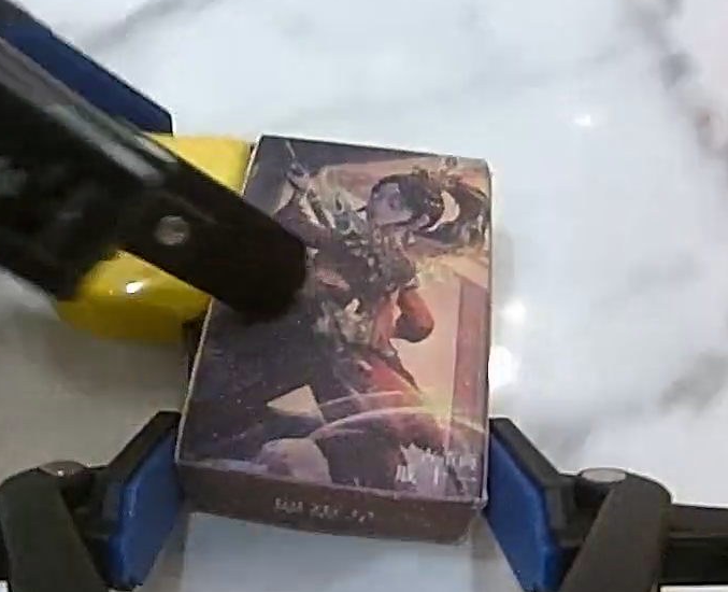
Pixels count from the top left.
Operator: Of point x=658, y=512 and point x=113, y=352, which has the smaller depth?
Robot: Point x=658, y=512
Operator: Need depth of point x=30, y=351 from the camera.
Robot: 172 mm
Operator: If you measured straight from point x=674, y=497 to point x=674, y=206 with a ruler, what would you get?
Robot: 87 mm
Operator: what is distance of point x=674, y=497 to the camera
Robot: 161 mm
Operator: Point x=674, y=206 — depth?
Robot: 212 mm
Operator: Tell me the distance from the camera to point x=86, y=338.
Robot: 175 mm
